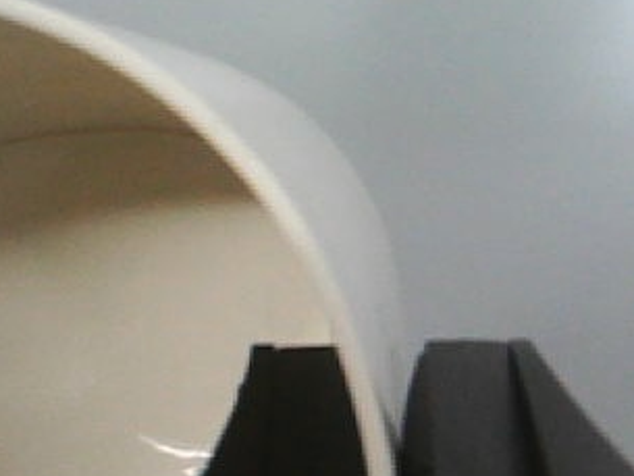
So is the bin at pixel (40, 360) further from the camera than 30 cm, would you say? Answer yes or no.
No

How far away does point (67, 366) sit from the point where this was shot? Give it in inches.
Maybe 6.9 in.

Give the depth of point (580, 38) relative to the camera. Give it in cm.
Approximately 150.8 cm.

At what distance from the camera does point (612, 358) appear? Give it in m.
1.180 m from the camera.

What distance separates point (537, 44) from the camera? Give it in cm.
About 151.0 cm from the camera.

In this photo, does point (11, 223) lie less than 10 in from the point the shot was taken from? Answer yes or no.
Yes

